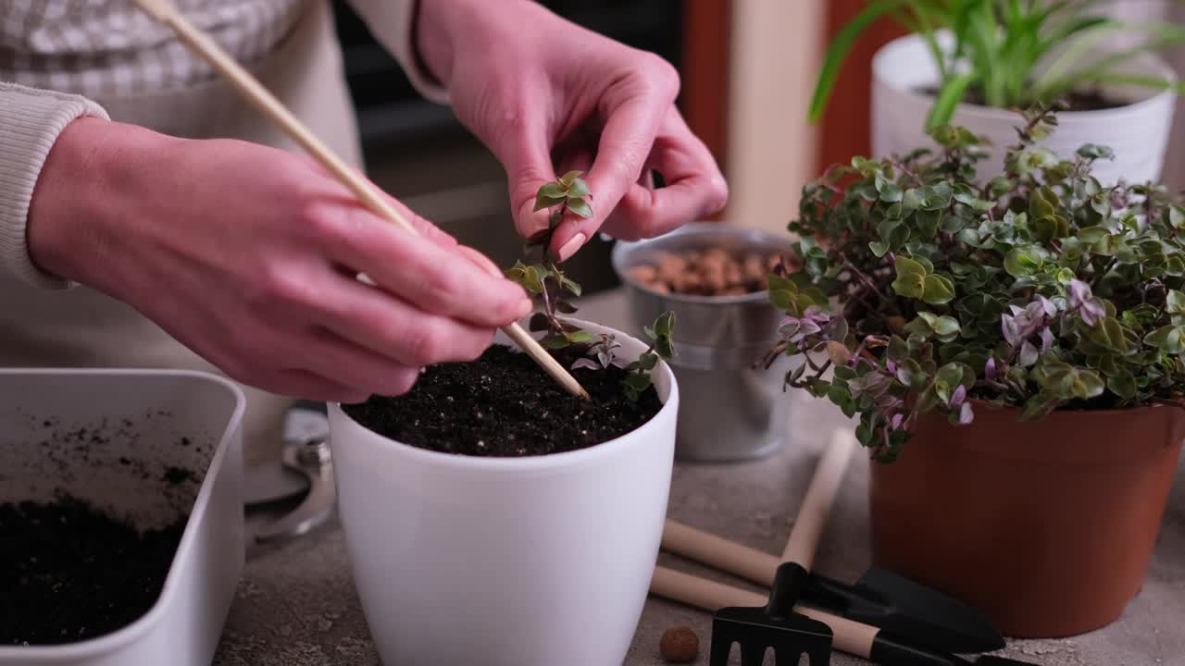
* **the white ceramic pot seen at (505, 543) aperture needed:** 0.12 meters
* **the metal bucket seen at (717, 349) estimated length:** 0.11 meters
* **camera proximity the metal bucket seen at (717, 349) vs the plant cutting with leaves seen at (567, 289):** the plant cutting with leaves
